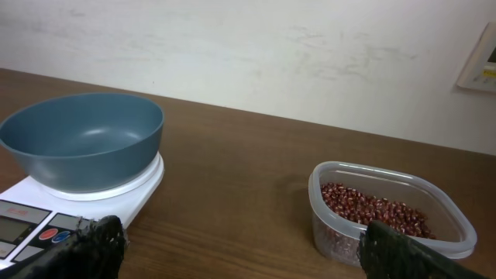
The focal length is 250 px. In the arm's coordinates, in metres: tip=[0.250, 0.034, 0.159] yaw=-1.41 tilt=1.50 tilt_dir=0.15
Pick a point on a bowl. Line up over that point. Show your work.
Bowl: pixel (81, 139)
Spot straight below the gripper: below the picture
Error right in the picture ≈ -0.225 m
Error up in the picture ≈ 0.246 m
Picture right, in the arm's axes = (cos(yaw), sin(yaw)) = (cos(-1.41), sin(-1.41)) = (0.160, -0.987)
Picture up, in the arm's axes = (-sin(yaw), cos(yaw)) = (0.987, 0.160)
Move = error right × picture right + error up × picture up = -0.225 × (0.160, -0.987) + 0.246 × (0.987, 0.160) = (0.207, 0.261) m
Target = tip + move = (0.250, 0.034) + (0.207, 0.261) = (0.457, 0.295) m
Distance to move = √(0.207² + 0.261²) = 0.333 m
Already lined up (within 0.02 m)? 0.333 ≥ 0.02, so no
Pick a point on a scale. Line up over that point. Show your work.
Scale: pixel (43, 212)
Spot straight below the gripper: below the picture
Error right in the picture ≈ -0.208 m
Error up in the picture ≈ 0.133 m
Picture right, in the arm's axes = (cos(yaw), sin(yaw)) = (cos(-1.41), sin(-1.41)) = (0.160, -0.987)
Picture up, in the arm's axes = (-sin(yaw), cos(yaw)) = (0.987, 0.160)
Move = error right × picture right + error up × picture up = -0.208 × (0.160, -0.987) + 0.133 × (0.987, 0.160) = (0.098, 0.227) m
Target = tip + move = (0.250, 0.034) + (0.098, 0.227) = (0.348, 0.261) m
Distance to move = √(0.098² + 0.227²) = 0.247 m
Already lined up (within 0.02 m)? 0.247 ≥ 0.02, so no
